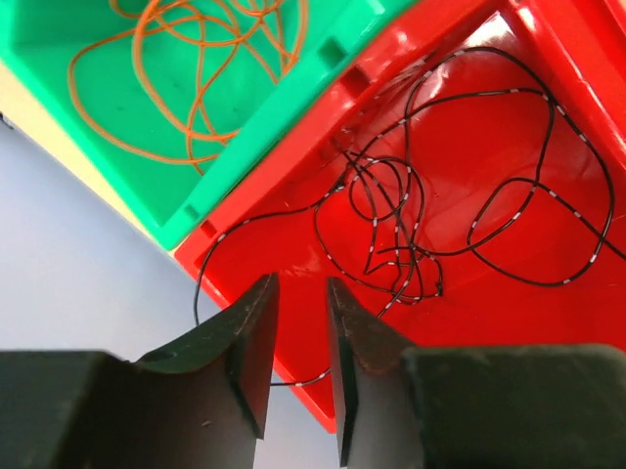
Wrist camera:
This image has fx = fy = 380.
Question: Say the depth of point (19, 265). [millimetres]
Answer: 312 millimetres.

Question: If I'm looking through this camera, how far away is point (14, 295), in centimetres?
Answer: Around 30 centimetres.

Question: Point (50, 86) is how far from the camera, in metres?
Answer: Depth: 0.17 metres.

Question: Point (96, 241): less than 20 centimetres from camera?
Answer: no

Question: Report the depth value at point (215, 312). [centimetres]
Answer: About 35 centimetres from the camera.

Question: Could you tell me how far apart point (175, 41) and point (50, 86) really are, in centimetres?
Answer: Somewhere around 7 centimetres.

